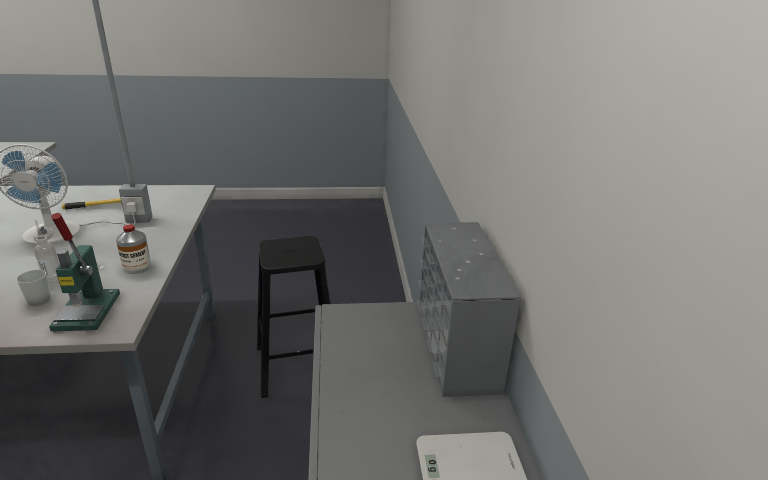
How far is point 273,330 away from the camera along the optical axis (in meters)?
2.900

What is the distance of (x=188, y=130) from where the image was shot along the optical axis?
4180mm

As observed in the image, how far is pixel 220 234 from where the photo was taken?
12.765 feet

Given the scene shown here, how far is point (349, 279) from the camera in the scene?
3.391 m

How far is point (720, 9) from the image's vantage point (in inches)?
23.72

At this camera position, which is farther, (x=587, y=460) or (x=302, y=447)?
(x=302, y=447)

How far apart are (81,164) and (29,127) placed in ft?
1.416

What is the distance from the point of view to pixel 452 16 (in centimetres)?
192.9

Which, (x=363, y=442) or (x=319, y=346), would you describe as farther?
(x=319, y=346)

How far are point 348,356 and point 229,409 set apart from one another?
1.165 metres

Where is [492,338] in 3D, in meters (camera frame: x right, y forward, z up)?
(0.261, 1.277, -0.237)

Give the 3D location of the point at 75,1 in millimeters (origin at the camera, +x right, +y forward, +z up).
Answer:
(-2147, 3700, 1660)

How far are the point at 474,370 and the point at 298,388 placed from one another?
1.401 m

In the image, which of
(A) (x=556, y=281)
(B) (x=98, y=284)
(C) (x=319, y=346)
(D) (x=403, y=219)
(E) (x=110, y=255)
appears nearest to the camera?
(A) (x=556, y=281)

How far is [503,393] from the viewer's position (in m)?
1.364

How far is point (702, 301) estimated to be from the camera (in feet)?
2.098

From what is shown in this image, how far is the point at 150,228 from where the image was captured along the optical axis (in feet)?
7.523

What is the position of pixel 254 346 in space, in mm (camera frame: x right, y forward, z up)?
(-676, 2776, -556)

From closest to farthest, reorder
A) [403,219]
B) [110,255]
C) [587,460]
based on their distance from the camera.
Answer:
[587,460]
[110,255]
[403,219]

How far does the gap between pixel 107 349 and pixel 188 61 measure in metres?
2.926

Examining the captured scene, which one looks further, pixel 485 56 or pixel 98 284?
pixel 98 284

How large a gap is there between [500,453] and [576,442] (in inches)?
9.43

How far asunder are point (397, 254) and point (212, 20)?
215.4 cm
